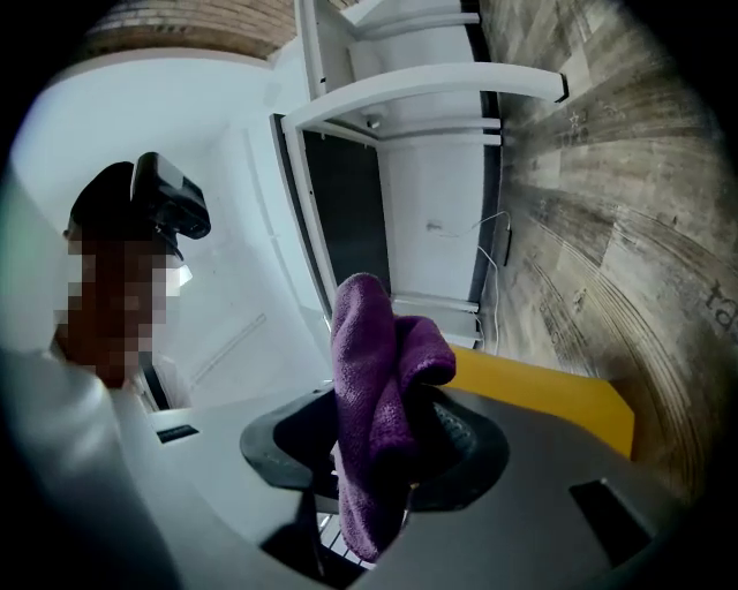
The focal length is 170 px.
<question>Point x=400, y=416 from the purple cloth seen at x=370, y=370, distance in inches?</question>
<answer>1.1 inches.</answer>
<question>Give an estimate of the distance between point x=353, y=179 and point x=303, y=341. Report lengths in inches.</question>
<answer>107.2 inches.</answer>
<question>What is the depth value of point x=517, y=179 in inches?</question>
<answer>19.7 inches.</answer>
